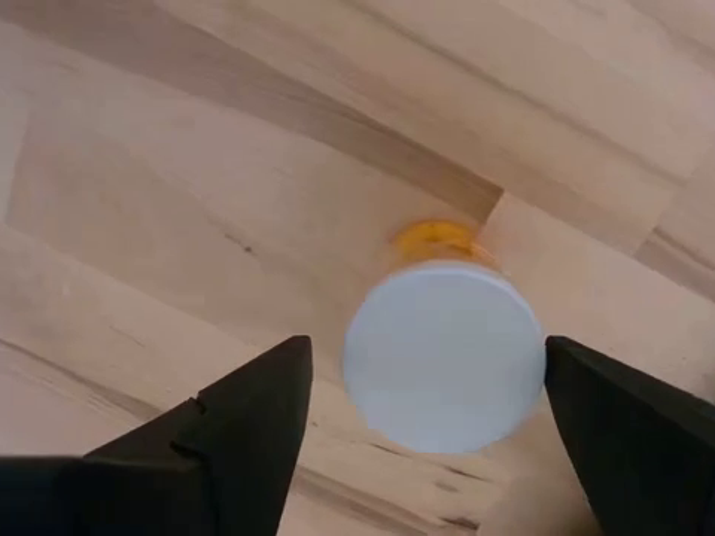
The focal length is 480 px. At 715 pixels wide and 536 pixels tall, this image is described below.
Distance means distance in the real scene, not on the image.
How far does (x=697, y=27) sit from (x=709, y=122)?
0.093ft

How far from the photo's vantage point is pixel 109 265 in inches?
7.22

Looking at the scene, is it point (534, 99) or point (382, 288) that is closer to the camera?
point (382, 288)

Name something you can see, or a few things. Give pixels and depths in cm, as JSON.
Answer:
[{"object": "white cap", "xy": [444, 355], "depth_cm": 10.0}]

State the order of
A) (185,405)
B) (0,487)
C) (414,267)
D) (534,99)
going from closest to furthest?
(0,487)
(185,405)
(414,267)
(534,99)

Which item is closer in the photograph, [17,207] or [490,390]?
[490,390]

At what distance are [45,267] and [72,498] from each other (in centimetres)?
17.7

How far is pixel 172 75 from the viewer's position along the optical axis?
0.160 m

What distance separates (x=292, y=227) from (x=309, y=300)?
0.089ft

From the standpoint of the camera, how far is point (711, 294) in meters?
0.158

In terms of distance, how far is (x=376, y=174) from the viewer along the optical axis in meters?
0.161

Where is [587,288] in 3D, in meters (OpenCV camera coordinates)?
(0.080, 0.007, 0.163)

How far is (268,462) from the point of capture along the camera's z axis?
7.9cm

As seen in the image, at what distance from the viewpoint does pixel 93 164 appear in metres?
0.173

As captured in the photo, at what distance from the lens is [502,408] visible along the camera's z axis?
4.01 inches

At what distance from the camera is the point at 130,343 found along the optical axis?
0.192m

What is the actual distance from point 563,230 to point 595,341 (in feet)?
0.143

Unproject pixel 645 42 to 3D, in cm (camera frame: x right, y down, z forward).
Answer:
(8.6, -6.8, 13.9)
